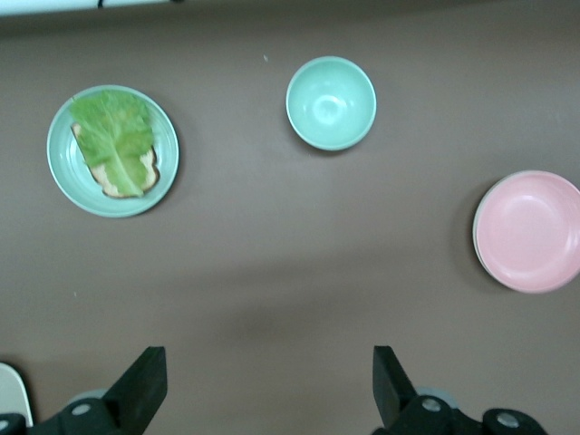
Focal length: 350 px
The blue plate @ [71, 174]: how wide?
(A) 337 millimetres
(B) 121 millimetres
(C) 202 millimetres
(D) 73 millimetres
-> C
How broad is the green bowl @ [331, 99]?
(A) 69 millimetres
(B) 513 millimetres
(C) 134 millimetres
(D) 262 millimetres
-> C
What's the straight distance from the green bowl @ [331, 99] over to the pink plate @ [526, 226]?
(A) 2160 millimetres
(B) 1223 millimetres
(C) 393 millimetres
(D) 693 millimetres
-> C
